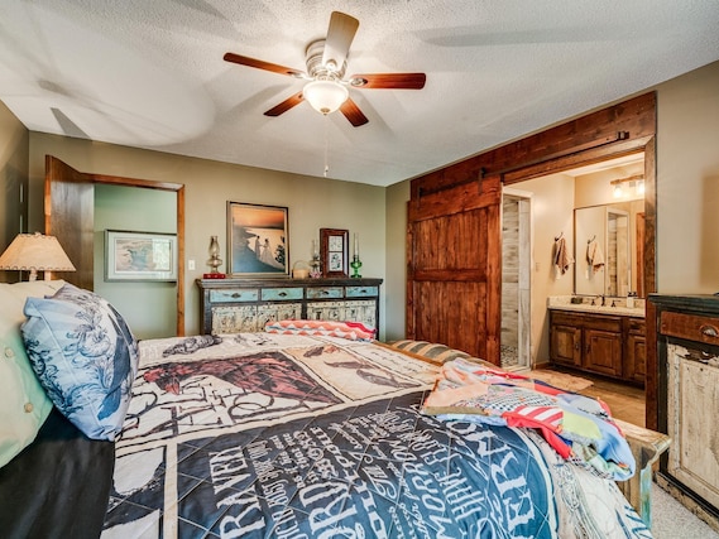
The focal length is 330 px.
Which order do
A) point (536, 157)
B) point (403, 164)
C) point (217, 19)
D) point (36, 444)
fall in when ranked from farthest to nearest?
1. point (403, 164)
2. point (536, 157)
3. point (217, 19)
4. point (36, 444)

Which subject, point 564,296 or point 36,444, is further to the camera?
point 564,296

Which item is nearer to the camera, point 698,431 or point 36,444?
point 36,444

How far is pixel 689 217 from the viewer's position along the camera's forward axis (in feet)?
7.20

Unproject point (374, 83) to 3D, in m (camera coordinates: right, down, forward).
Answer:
(0.08, -1.03, 1.84)

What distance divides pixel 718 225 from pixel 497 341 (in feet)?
6.03

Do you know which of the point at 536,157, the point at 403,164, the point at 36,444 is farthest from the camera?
the point at 403,164

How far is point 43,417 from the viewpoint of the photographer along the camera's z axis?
0.75 m

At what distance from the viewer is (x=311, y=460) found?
791mm

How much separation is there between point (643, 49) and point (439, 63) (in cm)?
114

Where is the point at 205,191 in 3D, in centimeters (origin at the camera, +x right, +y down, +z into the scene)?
(-176, -89, 368)

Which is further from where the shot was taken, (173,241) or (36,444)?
(173,241)

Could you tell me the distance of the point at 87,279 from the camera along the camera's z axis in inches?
126

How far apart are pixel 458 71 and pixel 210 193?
2846mm

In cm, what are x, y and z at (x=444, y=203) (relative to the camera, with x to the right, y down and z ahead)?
(100, -79, 403)

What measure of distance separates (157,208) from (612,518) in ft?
16.5

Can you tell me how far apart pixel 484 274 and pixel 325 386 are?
2716 millimetres

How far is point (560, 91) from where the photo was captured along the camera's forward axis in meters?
2.42

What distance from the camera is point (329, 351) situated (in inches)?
71.7

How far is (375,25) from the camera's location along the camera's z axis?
5.55 feet

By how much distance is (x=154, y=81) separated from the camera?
6.99 ft

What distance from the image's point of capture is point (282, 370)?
1454 millimetres

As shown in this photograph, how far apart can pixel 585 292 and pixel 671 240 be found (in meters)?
2.41
